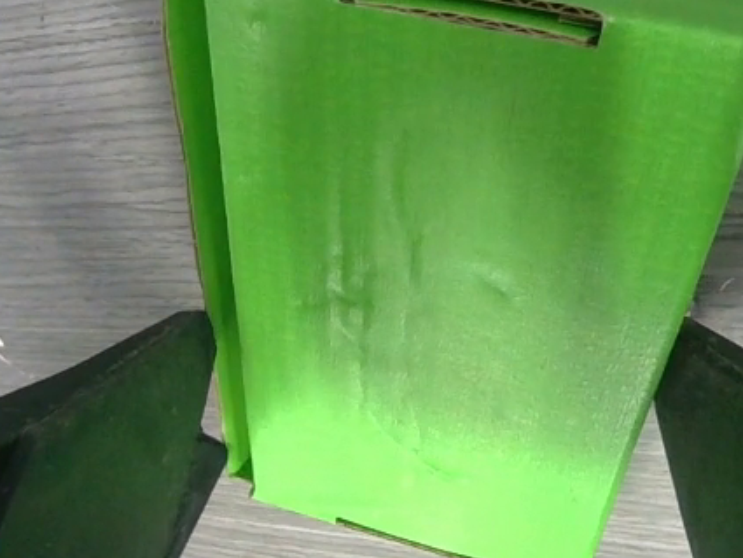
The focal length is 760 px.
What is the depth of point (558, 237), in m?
0.11
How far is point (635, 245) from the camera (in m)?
0.11
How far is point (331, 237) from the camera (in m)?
0.12
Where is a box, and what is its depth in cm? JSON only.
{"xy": [467, 98], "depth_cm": 10.4}
